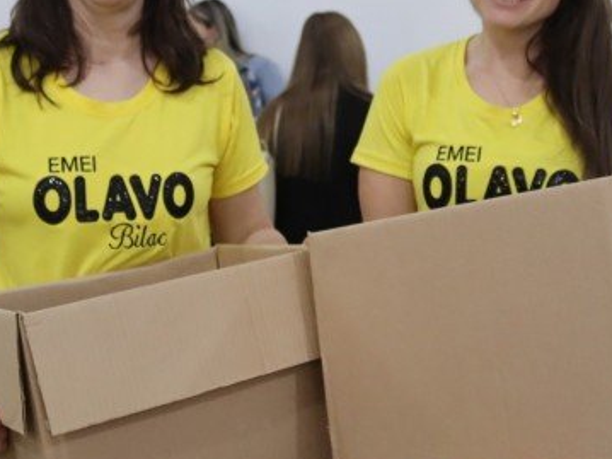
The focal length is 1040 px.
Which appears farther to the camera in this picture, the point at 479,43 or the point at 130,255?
the point at 479,43

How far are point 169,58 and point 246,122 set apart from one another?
146 mm

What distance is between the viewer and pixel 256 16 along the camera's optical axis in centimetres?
449

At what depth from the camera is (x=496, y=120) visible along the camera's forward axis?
154 cm

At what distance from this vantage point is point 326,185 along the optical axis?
2995 millimetres

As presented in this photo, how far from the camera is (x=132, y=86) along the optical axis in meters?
1.39

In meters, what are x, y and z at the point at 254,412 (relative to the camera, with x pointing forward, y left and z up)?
(1.09, 0.05, -0.19)

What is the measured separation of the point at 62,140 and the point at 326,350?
48cm

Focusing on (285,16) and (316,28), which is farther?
(285,16)

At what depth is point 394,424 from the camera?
3.42 ft

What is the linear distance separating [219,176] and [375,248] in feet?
1.71

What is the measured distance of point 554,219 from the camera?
0.95 metres

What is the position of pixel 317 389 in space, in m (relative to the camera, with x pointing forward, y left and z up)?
(1.13, -0.01, -0.18)

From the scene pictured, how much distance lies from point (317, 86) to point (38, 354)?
2236 mm

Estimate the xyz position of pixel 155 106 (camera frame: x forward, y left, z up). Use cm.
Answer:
(138, 20, 16)

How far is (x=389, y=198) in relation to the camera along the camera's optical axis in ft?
5.39

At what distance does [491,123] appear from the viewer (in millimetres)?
1541

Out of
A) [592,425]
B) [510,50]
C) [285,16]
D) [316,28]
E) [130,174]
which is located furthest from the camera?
[285,16]

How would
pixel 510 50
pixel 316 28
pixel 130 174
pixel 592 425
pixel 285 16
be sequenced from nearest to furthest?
pixel 592 425
pixel 130 174
pixel 510 50
pixel 316 28
pixel 285 16

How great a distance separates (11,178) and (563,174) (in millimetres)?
758

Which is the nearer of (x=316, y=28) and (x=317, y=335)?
(x=317, y=335)

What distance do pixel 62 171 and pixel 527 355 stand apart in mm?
650

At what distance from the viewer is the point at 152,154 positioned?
53.6 inches
